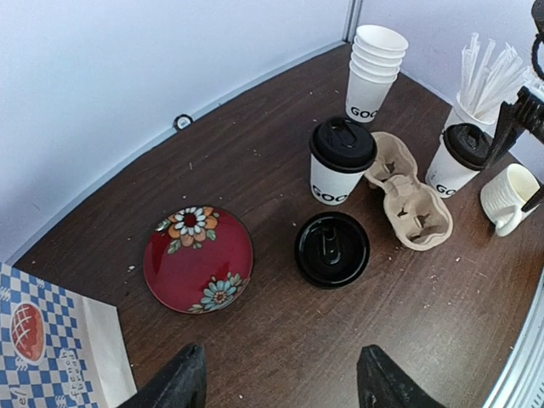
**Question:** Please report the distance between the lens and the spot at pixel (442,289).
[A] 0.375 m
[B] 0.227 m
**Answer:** A

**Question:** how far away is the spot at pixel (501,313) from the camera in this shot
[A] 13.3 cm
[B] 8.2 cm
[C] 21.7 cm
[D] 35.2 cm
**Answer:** D

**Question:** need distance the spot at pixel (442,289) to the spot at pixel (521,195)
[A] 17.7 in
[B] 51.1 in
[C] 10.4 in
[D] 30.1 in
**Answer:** C

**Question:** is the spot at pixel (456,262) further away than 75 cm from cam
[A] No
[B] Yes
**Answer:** A

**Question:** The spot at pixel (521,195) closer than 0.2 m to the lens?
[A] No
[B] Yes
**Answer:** A

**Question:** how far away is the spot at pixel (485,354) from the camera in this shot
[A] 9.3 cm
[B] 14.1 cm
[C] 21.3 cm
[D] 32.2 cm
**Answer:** D

